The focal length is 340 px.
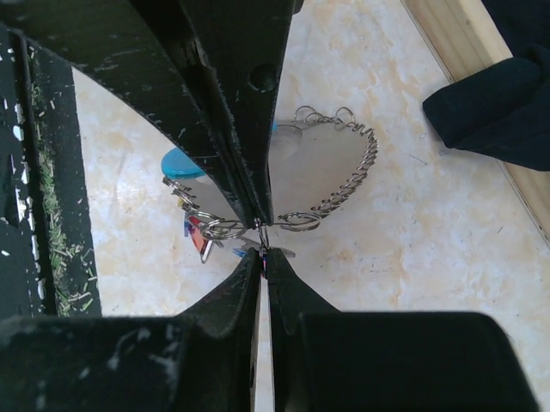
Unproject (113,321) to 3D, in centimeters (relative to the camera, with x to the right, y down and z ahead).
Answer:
(-1.8, 1.3, 3.8)

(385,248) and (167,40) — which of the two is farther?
(385,248)

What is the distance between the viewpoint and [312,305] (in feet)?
0.277

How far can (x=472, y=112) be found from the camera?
0.868 feet

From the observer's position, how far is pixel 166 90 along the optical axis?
7.7 cm

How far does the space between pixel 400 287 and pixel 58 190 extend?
0.308 meters

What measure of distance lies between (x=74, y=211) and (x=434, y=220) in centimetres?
31.6

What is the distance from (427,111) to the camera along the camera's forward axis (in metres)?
0.290

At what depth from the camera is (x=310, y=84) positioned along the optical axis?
0.289m

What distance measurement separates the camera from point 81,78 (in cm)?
26.7

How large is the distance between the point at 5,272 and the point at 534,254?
46.1 centimetres

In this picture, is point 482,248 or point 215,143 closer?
point 215,143

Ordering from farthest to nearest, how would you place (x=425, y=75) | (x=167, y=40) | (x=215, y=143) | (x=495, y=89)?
1. (x=425, y=75)
2. (x=495, y=89)
3. (x=215, y=143)
4. (x=167, y=40)

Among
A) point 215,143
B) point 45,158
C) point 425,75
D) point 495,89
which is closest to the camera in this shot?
point 215,143

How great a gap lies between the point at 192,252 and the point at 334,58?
20.6 centimetres

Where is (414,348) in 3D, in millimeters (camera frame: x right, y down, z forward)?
(16, 16, 38)

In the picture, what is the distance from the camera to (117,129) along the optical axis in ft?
0.891

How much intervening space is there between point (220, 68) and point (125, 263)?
241 mm

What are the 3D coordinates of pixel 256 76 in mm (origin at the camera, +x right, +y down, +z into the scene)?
(-4, -31, 80)

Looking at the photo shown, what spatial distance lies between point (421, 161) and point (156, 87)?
0.277m

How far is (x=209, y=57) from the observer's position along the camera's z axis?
2.77 inches

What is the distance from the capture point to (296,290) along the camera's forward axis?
98 millimetres

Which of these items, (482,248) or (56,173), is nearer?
(56,173)
